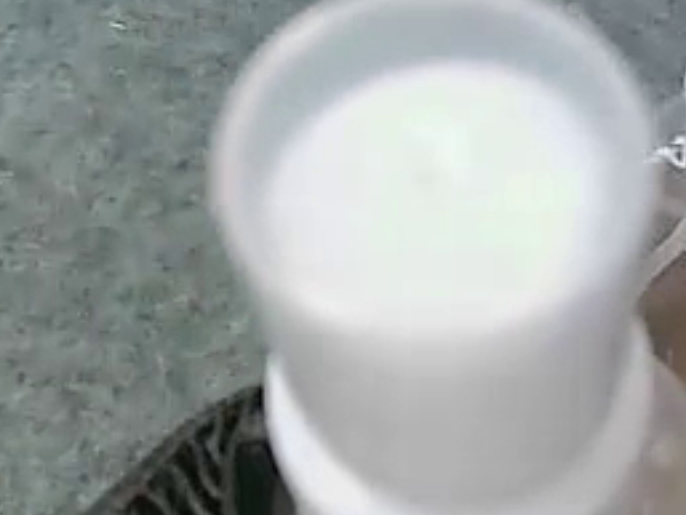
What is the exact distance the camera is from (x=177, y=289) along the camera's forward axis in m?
0.325

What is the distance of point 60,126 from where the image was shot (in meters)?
0.360

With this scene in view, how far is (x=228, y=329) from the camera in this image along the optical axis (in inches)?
12.52

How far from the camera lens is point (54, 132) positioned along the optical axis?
1.176ft

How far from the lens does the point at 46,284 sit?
0.328 m

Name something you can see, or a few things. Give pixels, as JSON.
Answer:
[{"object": "clear plastic bottle", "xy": [441, 321]}]

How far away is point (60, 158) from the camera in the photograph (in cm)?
35.3

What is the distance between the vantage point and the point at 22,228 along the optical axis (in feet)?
1.112
